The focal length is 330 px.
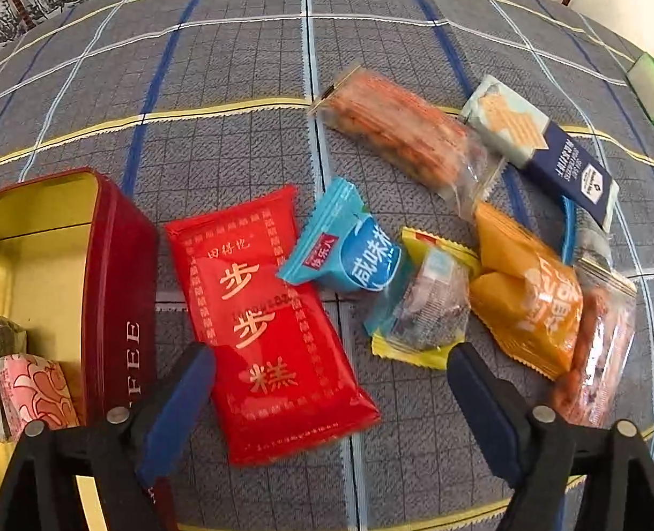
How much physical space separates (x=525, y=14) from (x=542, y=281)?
355 mm

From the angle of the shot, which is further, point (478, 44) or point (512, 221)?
point (478, 44)

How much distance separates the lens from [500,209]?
0.514ft

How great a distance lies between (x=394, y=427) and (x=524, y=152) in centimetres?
15.5

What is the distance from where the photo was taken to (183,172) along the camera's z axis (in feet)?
0.510

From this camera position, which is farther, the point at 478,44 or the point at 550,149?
the point at 478,44

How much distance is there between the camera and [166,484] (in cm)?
10.8

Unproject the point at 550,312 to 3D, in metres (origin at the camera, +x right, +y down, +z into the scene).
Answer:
(0.087, 0.019, 0.107)

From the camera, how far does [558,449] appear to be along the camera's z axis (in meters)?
0.054

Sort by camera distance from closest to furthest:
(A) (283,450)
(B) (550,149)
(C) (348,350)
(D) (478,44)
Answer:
(A) (283,450) < (C) (348,350) < (B) (550,149) < (D) (478,44)

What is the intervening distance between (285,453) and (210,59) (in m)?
0.235

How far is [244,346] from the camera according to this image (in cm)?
12.0

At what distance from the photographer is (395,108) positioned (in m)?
0.151

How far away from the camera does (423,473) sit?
0.117 metres

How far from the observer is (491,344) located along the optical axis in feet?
0.441

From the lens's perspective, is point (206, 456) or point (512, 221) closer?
point (206, 456)

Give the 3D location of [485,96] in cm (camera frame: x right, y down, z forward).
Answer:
(9.4, -10.1, 16.2)

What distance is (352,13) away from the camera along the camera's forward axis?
20.8 centimetres

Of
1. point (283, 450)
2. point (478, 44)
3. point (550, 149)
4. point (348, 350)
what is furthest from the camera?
point (478, 44)

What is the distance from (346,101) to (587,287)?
0.152 metres

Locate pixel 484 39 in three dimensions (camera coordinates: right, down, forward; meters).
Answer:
(0.132, -0.189, 0.206)

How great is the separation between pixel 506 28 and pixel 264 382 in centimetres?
35.3

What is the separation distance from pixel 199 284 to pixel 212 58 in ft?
0.539
